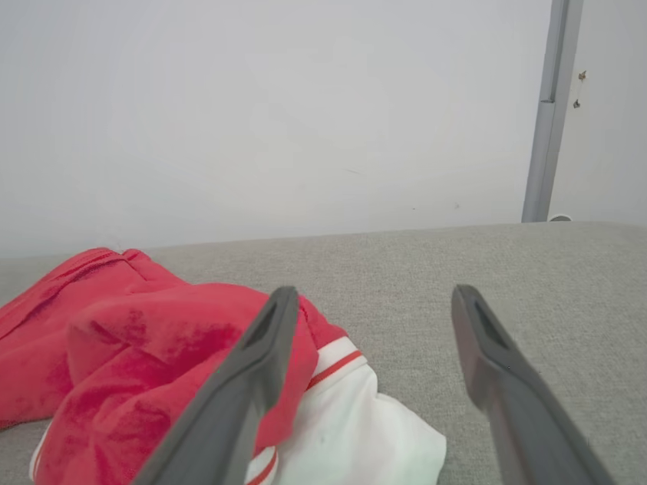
distance from camera to the spot at column 147, row 87 - 49 centimeters.
depth reading for the spot at column 443, row 140 - 50 centimeters.
spatial distance the spot at column 147, row 87 to the spot at column 443, row 140 - 39 centimeters.
